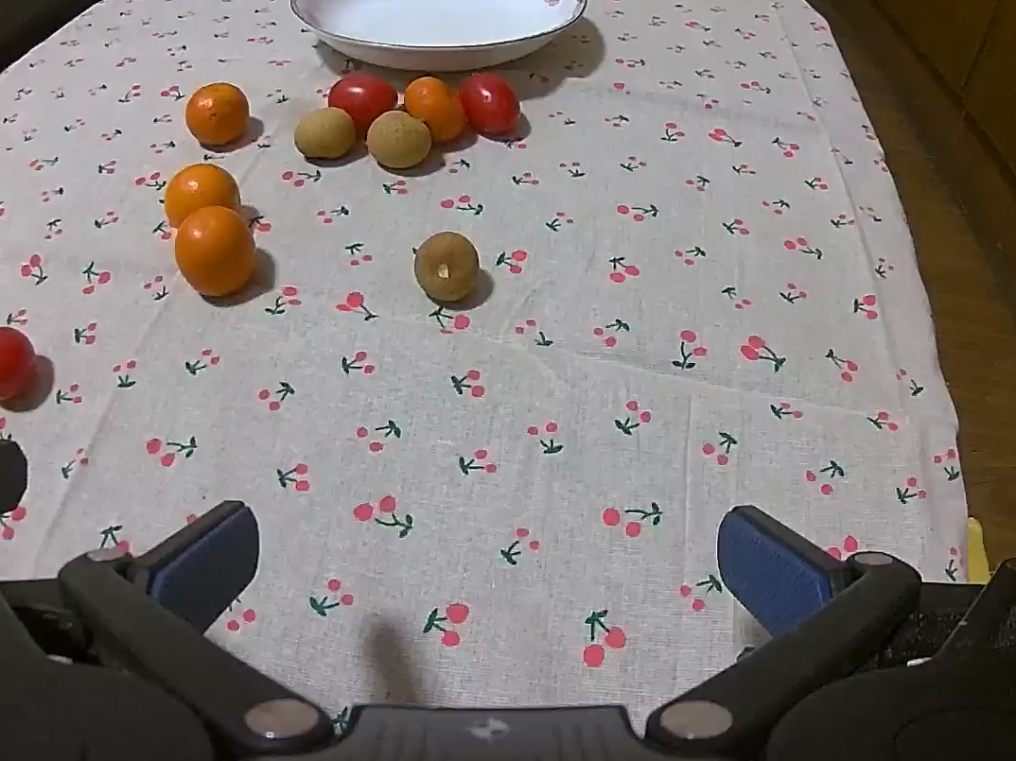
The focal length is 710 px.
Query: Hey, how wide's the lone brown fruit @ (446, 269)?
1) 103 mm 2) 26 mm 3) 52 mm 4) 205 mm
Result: 2)
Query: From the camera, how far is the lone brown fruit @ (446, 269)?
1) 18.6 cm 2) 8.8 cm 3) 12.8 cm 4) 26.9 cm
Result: 4)
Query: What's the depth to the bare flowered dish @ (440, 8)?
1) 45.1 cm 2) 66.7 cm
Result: 1)
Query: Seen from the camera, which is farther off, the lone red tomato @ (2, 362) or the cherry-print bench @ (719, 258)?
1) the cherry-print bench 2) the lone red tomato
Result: 1)
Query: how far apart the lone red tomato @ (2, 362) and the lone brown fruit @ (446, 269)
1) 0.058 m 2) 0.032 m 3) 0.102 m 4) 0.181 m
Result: 4)
